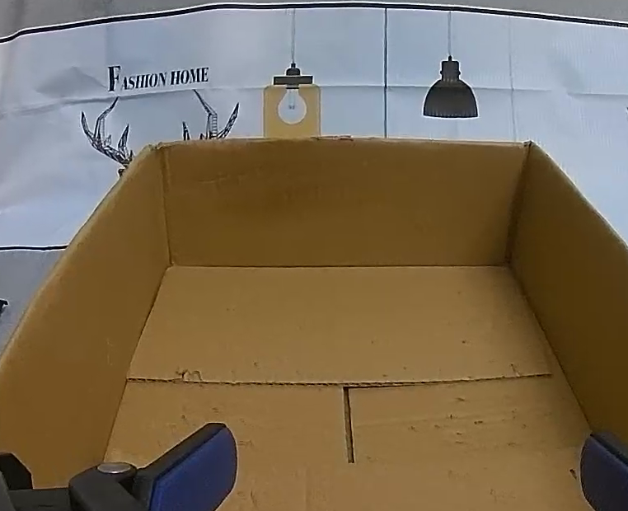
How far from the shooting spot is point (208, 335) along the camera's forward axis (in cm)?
40.2

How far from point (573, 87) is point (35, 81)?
2.009 feet

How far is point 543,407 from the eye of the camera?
33.1 centimetres

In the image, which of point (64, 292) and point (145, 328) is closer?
point (64, 292)

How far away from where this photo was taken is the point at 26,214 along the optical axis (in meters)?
0.631

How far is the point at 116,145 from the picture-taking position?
26.14 inches

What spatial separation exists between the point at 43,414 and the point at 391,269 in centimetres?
29.3

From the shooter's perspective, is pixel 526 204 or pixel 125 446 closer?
pixel 125 446

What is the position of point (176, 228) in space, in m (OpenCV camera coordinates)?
(-0.104, -0.021, 0.460)

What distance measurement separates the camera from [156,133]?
26.00 inches

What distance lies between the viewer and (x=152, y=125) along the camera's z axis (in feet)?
2.163

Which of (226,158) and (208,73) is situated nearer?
(226,158)

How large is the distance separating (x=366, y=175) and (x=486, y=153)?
8.7 cm

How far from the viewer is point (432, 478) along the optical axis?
0.294 metres

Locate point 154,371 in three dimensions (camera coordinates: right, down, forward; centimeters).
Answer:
(-10.1, 7.0, 37.1)

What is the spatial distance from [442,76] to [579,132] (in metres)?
0.161

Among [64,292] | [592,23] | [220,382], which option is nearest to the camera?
[64,292]

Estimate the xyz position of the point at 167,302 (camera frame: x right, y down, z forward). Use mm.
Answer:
(-105, 32, 433)

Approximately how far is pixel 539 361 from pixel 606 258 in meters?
0.094

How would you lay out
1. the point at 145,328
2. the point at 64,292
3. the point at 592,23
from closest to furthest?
1. the point at 64,292
2. the point at 145,328
3. the point at 592,23

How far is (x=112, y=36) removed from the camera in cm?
64.5

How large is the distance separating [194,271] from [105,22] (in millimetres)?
357

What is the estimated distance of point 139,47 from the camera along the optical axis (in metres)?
0.646
